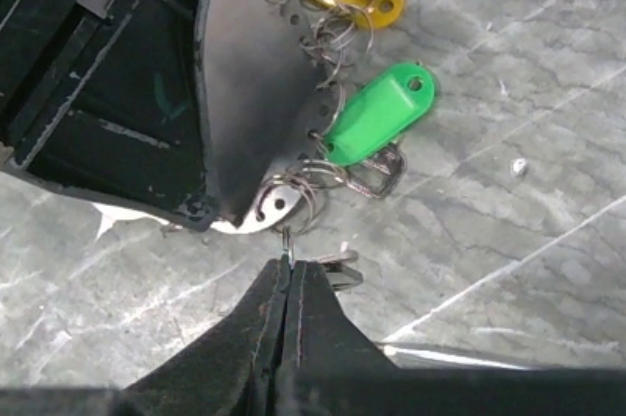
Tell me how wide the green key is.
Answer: ~0.021 m
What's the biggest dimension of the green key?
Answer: ~0.048 m
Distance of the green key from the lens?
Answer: ~0.244 m
